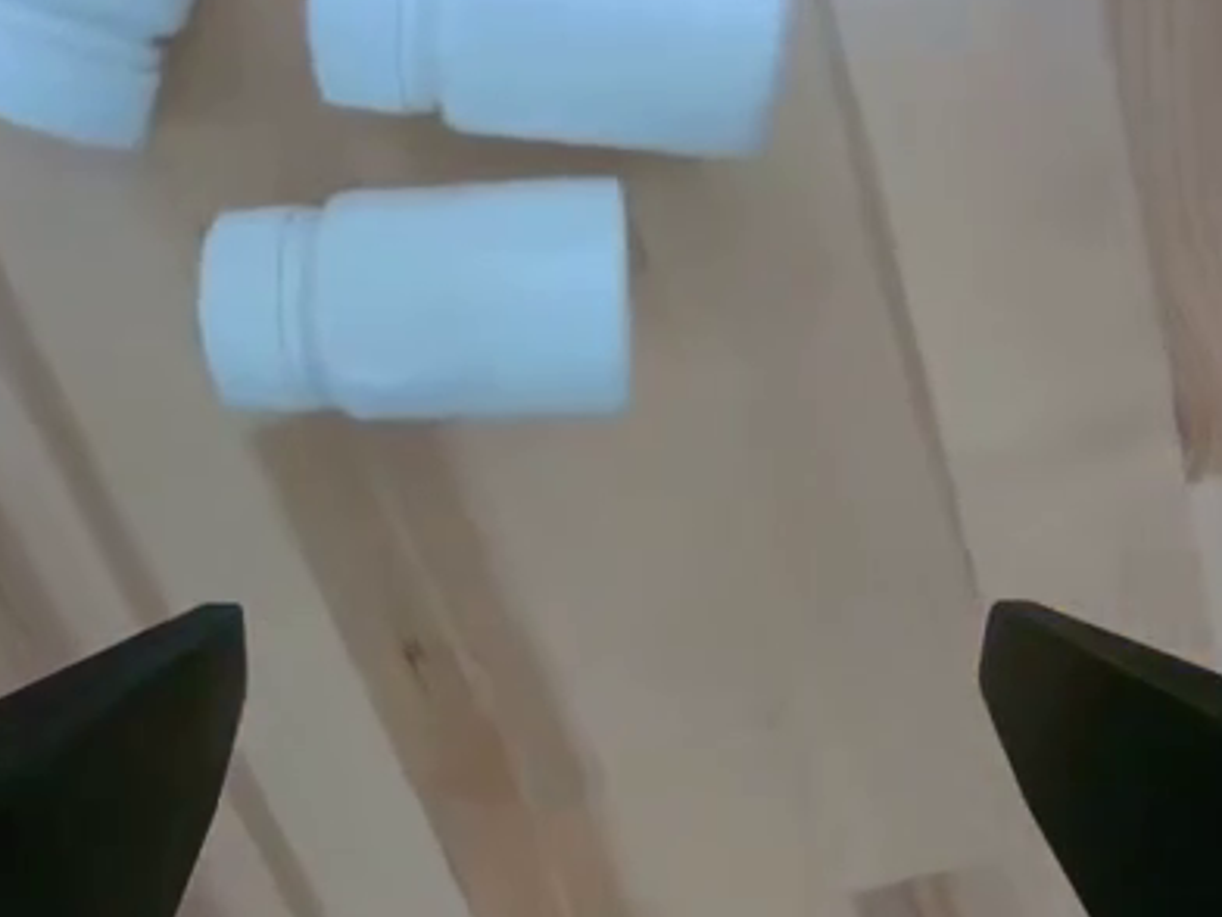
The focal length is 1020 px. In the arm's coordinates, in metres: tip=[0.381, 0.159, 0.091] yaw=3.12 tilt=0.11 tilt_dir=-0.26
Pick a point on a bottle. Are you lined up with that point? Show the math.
Bottle: pixel (403, 304)
Spot straight below the gripper: (628, 397)
Offset right in the image ≈ -0.037 m
Offset up in the image ≈ 0.024 m
Image right, in the arm's axes = (cos(yaw), sin(yaw)) = (cos(3.12), sin(3.12)) = (-1.000, 0.022)
Image up, in the arm's axes = (-sin(yaw), cos(yaw)) = (-0.022, -1.000)
Move = offset right · image right + offset up · image up = -0.037 · (-1.000, 0.022) + 0.024 · (-0.022, -1.000) = (0.036, -0.025) m
Target = tip + move = (0.381, 0.159) + (0.036, -0.025) = (0.417, 0.134) m
Length of the move = √(0.036² + (-0.025)²) = 0.044 m
Lined up (within 0.02 m)? 0.044 ≥ 0.02, so no
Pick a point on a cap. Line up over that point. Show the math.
Cap: pixel (257, 247)
Spot straight below the gripper: (628, 397)
Offset right in the image ≈ -0.062 m
Offset up in the image ≈ 0.033 m
Image right, in the arm's axes = (cos(yaw), sin(yaw)) = (cos(3.12), sin(3.12)) = (-1.000, 0.022)
Image up, in the arm's axes = (-sin(yaw), cos(yaw)) = (-0.022, -1.000)
Move = offset right · image right + offset up · image up = -0.062 · (-1.000, 0.022) + 0.033 · (-0.022, -1.000) = (0.061, -0.034) m
Target = tip + move = (0.381, 0.159) + (0.061, -0.034) = (0.442, 0.125) m
Length of the move = √(0.061² + (-0.034)²) = 0.070 m
Already lined up (within 0.02 m)? 0.070 ≥ 0.02, so no
